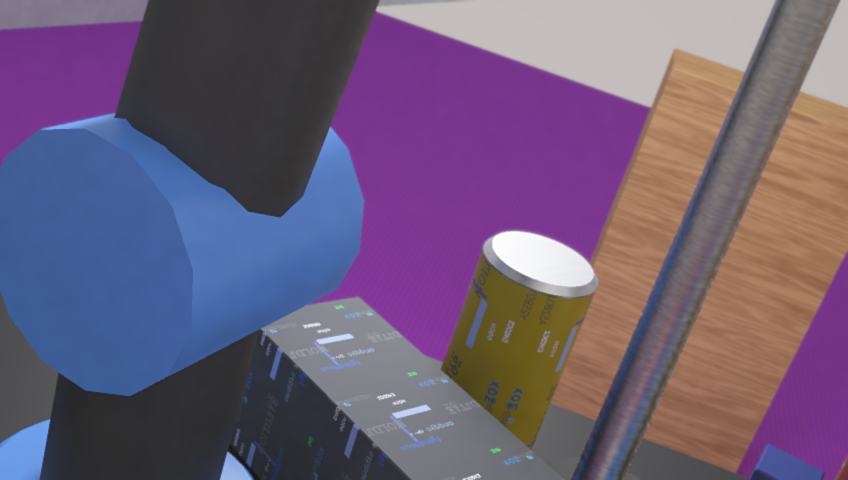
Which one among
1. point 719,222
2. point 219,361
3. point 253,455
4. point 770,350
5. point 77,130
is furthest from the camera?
point 770,350

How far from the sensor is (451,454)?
52.5 centimetres

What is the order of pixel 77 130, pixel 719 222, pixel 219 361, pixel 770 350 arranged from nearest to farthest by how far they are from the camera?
pixel 719 222 < pixel 77 130 < pixel 219 361 < pixel 770 350

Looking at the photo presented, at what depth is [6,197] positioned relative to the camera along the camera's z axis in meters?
0.408

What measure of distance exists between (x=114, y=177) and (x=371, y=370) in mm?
221

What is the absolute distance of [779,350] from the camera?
91.25 inches

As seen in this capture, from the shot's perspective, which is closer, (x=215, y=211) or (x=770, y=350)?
(x=215, y=211)

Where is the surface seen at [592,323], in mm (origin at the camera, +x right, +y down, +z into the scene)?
(351, 174, 2388)

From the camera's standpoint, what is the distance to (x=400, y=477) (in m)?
0.503

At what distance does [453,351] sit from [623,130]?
3.965m

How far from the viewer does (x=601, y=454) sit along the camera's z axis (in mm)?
368

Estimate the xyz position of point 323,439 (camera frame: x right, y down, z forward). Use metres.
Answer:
(-0.048, 0.095, 0.542)

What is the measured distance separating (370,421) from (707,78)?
69.68 inches

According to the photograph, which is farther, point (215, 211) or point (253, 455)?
point (253, 455)

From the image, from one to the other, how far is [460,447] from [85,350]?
194mm

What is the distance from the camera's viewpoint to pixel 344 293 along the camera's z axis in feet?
8.830

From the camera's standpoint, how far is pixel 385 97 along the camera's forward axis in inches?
158.71

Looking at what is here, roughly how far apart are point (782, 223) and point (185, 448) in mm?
1944

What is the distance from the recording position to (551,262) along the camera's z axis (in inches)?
24.59

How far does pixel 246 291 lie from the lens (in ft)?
1.320

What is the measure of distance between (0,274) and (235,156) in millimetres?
106

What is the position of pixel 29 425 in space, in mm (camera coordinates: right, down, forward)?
(-197, 93, 572)
